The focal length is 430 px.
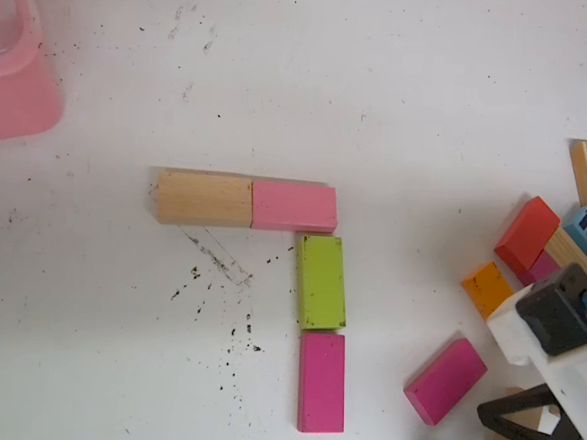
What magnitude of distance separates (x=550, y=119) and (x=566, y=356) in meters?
0.278

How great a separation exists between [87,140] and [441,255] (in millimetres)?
262

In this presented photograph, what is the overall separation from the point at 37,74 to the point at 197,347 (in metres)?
0.165

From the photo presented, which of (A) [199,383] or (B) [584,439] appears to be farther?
(A) [199,383]

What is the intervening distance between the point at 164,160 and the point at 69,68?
8.3cm

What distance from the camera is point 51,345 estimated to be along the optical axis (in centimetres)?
26.2

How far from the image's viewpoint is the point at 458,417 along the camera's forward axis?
0.291 meters

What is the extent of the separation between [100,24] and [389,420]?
0.327 metres

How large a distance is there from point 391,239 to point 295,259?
7.8 centimetres

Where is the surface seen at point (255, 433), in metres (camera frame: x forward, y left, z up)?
(0.264, 0.024, -0.129)

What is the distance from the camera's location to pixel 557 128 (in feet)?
1.304

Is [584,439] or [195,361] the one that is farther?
[195,361]

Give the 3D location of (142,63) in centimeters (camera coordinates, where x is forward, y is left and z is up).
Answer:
(33.2, 10.2, 9.8)

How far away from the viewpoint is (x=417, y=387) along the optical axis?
286 mm

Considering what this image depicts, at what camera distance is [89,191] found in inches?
11.64

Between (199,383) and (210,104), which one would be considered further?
(210,104)

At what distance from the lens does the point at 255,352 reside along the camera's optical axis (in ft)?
0.920

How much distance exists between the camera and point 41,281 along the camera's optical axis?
0.273 meters

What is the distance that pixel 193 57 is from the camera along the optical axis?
13.45 inches

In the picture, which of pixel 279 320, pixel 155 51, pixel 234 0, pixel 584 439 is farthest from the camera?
pixel 234 0

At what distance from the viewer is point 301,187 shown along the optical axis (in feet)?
1.014

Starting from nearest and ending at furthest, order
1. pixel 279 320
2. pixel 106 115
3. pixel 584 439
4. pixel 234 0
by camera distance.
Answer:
pixel 584 439, pixel 279 320, pixel 106 115, pixel 234 0

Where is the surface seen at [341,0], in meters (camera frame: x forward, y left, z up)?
(0.387, -0.043, 0.169)
